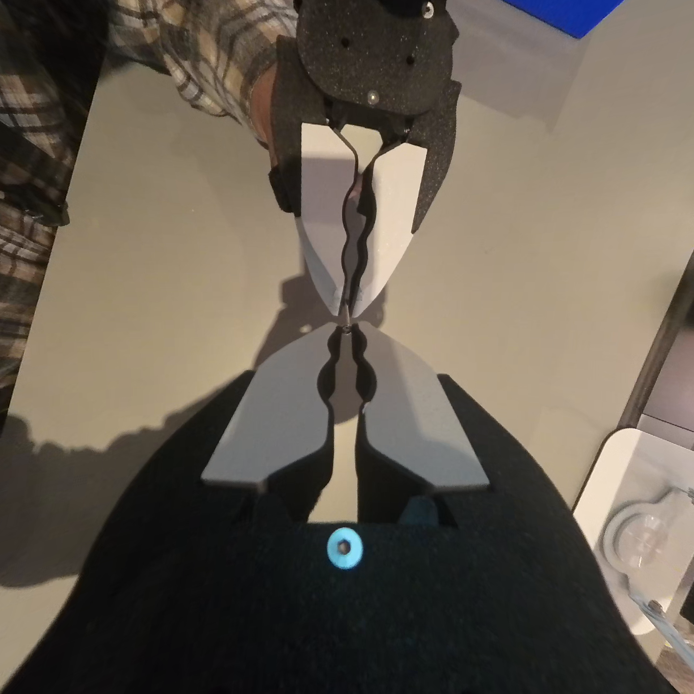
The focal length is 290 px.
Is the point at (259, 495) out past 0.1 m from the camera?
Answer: no
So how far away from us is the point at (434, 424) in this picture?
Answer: roughly 7.7 cm
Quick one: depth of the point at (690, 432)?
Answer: roughly 32.7 cm
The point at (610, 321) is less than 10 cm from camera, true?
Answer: no
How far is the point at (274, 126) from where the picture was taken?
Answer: roughly 13.3 cm
